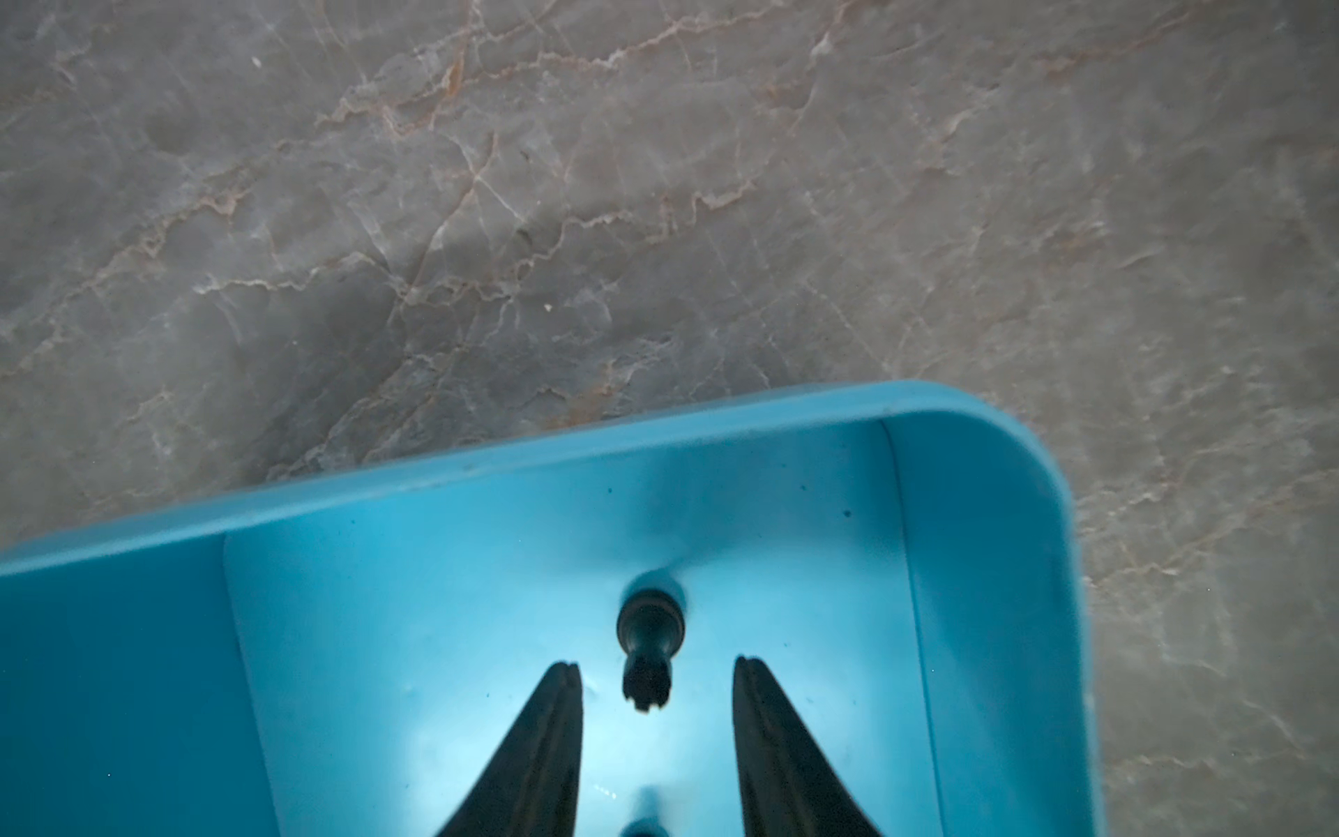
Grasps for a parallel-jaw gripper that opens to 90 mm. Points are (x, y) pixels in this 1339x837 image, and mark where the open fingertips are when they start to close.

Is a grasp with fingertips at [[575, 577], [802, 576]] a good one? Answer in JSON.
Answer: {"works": false, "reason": "slips"}

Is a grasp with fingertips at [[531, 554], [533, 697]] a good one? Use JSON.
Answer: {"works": false, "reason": "misses"}

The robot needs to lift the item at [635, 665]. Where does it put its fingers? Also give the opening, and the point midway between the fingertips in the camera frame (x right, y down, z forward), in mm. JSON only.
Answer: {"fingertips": [[647, 517], [656, 734]], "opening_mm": 53, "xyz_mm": [-1, 50, 119]}

